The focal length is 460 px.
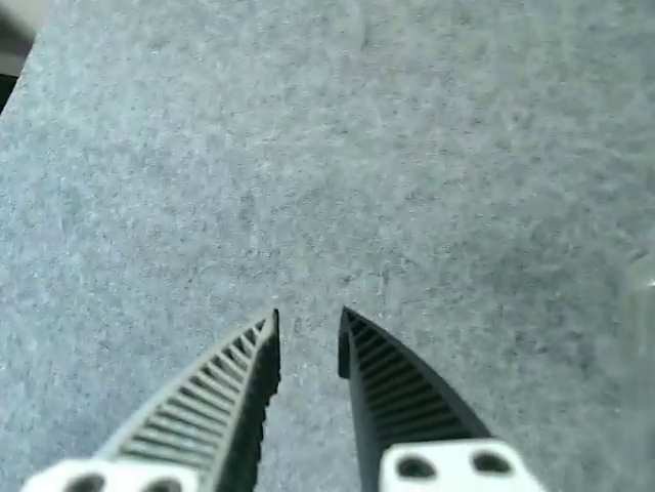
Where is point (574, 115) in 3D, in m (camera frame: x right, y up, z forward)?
(0.122, 0.065, 0.227)

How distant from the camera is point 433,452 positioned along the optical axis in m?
0.075

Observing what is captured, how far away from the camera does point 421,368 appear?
0.103 meters

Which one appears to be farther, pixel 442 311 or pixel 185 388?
pixel 442 311

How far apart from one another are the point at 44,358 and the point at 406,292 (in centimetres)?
22.4

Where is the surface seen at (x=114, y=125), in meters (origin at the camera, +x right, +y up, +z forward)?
(-0.139, 0.080, 0.305)

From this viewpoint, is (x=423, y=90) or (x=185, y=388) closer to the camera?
(x=185, y=388)

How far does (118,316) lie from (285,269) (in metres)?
0.108

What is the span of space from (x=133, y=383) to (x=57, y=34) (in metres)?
0.259

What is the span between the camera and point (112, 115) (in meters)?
0.307

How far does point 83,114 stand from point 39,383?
176 millimetres

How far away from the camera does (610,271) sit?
21.0cm

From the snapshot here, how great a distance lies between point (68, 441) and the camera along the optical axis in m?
0.269

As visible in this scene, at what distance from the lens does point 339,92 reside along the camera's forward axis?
264 mm

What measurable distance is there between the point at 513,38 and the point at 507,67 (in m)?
0.017

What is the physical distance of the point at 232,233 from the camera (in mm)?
265

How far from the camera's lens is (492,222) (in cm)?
22.8

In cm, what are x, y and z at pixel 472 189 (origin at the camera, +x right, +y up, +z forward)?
(7.4, 2.9, 23.3)

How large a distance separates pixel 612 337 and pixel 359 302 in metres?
0.115

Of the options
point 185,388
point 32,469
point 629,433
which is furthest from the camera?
point 32,469

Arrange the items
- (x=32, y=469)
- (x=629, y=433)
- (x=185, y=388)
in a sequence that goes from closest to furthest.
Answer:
(x=185, y=388) < (x=629, y=433) < (x=32, y=469)

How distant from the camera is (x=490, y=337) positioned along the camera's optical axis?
218 millimetres

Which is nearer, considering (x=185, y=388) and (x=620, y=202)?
(x=185, y=388)
